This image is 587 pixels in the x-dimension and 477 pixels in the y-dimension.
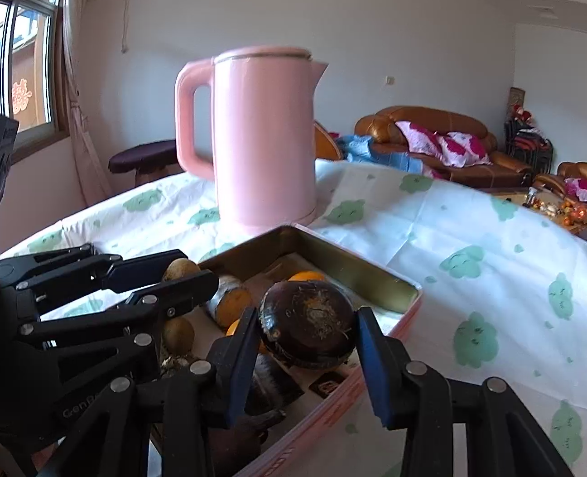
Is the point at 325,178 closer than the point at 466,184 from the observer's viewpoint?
Yes

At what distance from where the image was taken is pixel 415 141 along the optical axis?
212.4 centimetres

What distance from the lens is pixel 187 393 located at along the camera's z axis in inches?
2.50

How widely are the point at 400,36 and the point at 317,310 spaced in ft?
10.550

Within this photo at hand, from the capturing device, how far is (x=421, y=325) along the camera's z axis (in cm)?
21.3

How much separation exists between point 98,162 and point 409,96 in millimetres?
3066

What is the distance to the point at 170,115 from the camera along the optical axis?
2013mm

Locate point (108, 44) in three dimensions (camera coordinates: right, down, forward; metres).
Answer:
(-1.579, -1.635, 1.513)

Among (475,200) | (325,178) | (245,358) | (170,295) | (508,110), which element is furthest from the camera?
(508,110)

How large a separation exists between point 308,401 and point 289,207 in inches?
9.27

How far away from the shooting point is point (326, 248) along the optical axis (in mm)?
253

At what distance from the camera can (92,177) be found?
1.747 metres

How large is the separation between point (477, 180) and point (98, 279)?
2658 mm

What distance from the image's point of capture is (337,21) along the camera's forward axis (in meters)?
2.005

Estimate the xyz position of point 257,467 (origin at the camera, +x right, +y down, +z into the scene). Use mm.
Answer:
(-17, 99, 90)

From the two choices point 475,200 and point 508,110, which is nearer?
point 475,200

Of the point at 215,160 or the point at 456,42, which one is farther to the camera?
the point at 456,42

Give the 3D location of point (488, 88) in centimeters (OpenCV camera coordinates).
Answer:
(267.2, -211.6, 272.8)

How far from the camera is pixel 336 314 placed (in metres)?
0.107

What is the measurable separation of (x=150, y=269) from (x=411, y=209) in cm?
32.1

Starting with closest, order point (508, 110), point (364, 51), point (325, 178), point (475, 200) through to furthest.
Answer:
point (475, 200), point (325, 178), point (364, 51), point (508, 110)

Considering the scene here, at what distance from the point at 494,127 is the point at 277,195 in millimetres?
4269

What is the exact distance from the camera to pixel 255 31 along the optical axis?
189.5 cm
